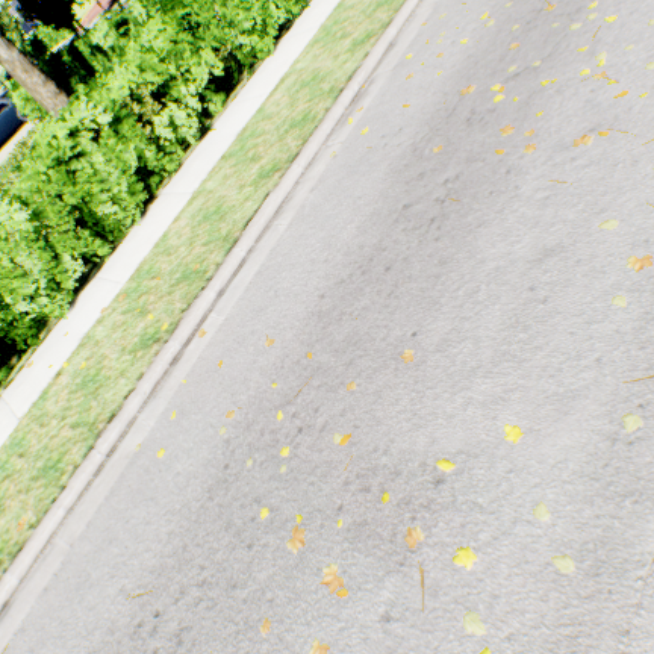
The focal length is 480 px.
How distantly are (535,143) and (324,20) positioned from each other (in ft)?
20.0

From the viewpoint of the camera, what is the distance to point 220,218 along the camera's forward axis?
635 cm

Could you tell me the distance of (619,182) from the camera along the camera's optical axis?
3571 millimetres

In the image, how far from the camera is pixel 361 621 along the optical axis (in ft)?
9.27

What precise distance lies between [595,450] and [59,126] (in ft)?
25.4

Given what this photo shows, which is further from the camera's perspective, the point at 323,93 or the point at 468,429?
the point at 323,93

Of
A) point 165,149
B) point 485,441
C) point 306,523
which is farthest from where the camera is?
point 165,149

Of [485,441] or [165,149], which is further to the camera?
[165,149]

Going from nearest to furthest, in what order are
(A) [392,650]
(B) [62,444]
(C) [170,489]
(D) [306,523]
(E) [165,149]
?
1. (A) [392,650]
2. (D) [306,523]
3. (C) [170,489]
4. (B) [62,444]
5. (E) [165,149]

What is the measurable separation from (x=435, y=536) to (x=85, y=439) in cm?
393

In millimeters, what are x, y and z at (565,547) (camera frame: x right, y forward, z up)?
(1187, 2538, -1103)

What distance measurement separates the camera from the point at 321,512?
3328 millimetres

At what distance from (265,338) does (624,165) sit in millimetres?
3215

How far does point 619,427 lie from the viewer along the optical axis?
2.71 meters

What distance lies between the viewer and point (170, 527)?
396 centimetres

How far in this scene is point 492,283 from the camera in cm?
365

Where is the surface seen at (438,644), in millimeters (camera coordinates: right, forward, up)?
(564, 2579, -1632)

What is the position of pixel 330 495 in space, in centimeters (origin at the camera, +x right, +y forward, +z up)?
(1, 336, -115)

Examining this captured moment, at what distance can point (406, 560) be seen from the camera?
288 cm

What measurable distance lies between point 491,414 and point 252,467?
1.88 metres

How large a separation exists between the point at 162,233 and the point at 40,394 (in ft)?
9.15

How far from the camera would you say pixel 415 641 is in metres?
2.64

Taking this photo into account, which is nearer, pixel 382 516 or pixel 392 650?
pixel 392 650
